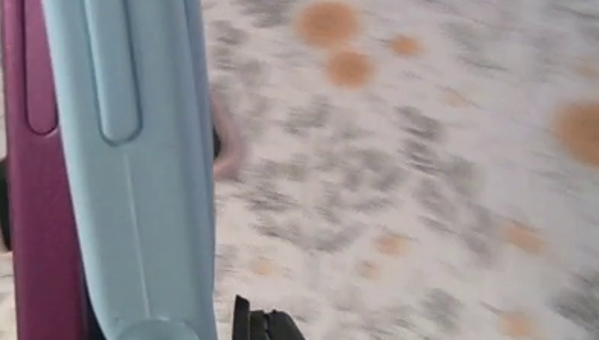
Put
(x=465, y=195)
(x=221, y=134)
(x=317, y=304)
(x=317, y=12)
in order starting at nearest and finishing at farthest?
1. (x=317, y=304)
2. (x=465, y=195)
3. (x=221, y=134)
4. (x=317, y=12)

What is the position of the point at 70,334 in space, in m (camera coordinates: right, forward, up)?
(-0.022, 0.062, -0.016)

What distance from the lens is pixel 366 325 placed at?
0.336 m

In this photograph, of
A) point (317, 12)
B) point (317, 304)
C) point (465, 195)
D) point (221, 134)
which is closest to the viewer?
point (317, 304)

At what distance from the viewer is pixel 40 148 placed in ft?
0.191

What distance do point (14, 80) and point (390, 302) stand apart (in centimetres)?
30.0

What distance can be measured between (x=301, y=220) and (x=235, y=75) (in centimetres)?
11.2

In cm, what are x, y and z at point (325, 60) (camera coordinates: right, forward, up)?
(1.5, 42.1, 7.0)

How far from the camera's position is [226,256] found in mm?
359

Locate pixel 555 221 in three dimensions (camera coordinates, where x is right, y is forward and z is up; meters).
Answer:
(0.127, 0.355, -0.025)

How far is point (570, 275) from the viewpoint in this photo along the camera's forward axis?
0.341 m

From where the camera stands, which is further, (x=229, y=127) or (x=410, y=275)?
(x=229, y=127)

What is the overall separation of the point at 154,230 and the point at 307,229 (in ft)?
1.016

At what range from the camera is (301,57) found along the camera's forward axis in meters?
0.424

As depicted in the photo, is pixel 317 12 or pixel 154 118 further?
pixel 317 12

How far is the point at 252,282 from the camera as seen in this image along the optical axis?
1.152 feet

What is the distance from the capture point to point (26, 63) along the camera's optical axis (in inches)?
2.24

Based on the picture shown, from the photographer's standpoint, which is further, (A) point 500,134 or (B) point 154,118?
(A) point 500,134

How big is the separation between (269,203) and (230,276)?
1.86 inches

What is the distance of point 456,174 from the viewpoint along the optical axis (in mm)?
373

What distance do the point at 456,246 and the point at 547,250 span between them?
1.69 inches

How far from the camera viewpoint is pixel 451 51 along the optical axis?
0.415 meters
